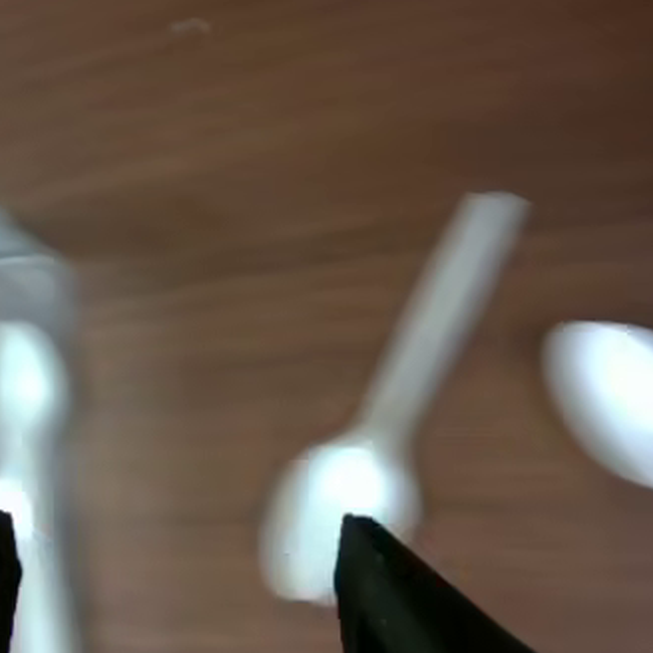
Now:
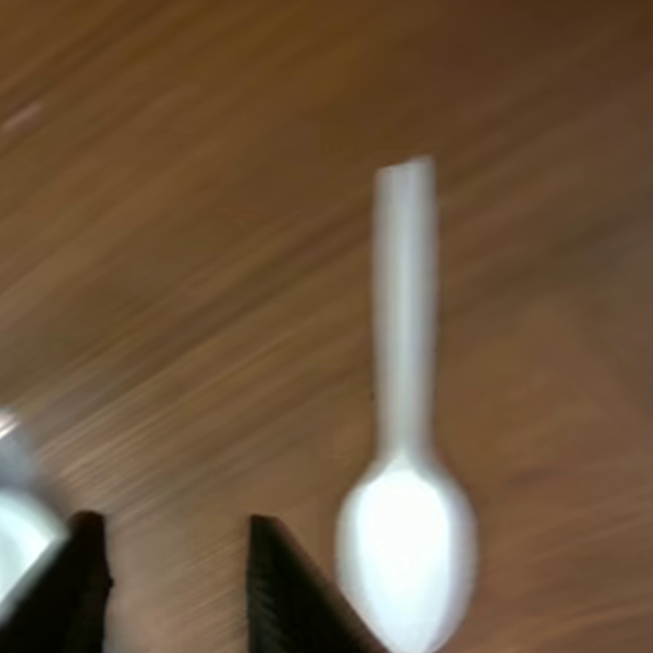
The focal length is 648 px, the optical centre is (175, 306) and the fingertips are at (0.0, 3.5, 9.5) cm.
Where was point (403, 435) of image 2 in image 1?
[384, 421]
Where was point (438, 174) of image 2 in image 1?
[529, 217]
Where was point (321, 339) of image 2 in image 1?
[349, 313]
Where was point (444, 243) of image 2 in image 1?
[504, 277]
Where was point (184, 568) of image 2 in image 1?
[147, 452]
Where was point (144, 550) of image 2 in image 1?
[118, 426]
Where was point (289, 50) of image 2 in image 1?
[447, 59]
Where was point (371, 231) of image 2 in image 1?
[437, 242]
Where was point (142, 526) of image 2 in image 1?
[126, 407]
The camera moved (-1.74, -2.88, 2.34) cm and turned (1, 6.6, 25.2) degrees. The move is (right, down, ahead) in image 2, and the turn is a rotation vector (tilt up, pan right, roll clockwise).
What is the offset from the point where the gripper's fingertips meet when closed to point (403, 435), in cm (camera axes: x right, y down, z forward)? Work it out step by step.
Same point in image 1: (384, 421)
Lens distortion: small
With the camera's turn undone = (384, 421) rotated by (-1, -6.6, -25.2) degrees = (337, 347)
Shift in y = 347 - 435 = -88 px
Pixels from centre = 347 - 306 = 41 px
Depth = (focal length * move down - pixels from centre * move ahead) / shift = (648 * (-2.88) - 41 * 2.34) / (-88) = (-1866.24 - 95.94) / (-88) = -1962.18 / (-88) = 22.3 cm
Right of the camera = (x - centre x) * depth / focal length = (403 - 175) * 22.3 / 648 = 7.8 cm
Down from the camera = (y - centre y) * depth / focal length = (435 - 306) * 22.3 / 648 = 4.4 cm
From the fingertips = (right, down, depth) - fingertips = (7.8, 4.4, 22.3) - (0.0, 3.5, 9.5) = (7.8, 0.9, 12.8) cm
Would the fingertips close on that exact spot? no
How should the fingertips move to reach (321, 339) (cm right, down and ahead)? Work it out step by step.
Same point in image 1: (349, 313)
Lens distortion: small
With the camera's turn undone = (349, 313) rotated by (-1, -6.6, -25.2) degrees = (263, 267)
Shift in y = 267 - 339 = -72 px
Pixels from centre = 267 - 306 = -39 px
Depth = (focal length * move down - pixels from centre * move ahead) / shift = (648 * (-2.88) - (-39) * 2.34) / (-72) = (-1866.24 - (-91.26)) / (-72) = -1774.98 / (-72) = 24.7 cm
Right of the camera = (x - centre x) * depth / focal length = (321 - 175) * 24.7 / 648 = 5.6 cm
Down from the camera = (y - centre y) * depth / focal length = (339 - 306) * 24.7 / 648 = 1.3 cm
From the fingertips = (right, down, depth) - fingertips = (5.6, 1.3, 24.7) - (0.0, 3.5, 9.5) = (5.6, -2.2, 15.2) cm
Would the fingertips close on that exact spot? no
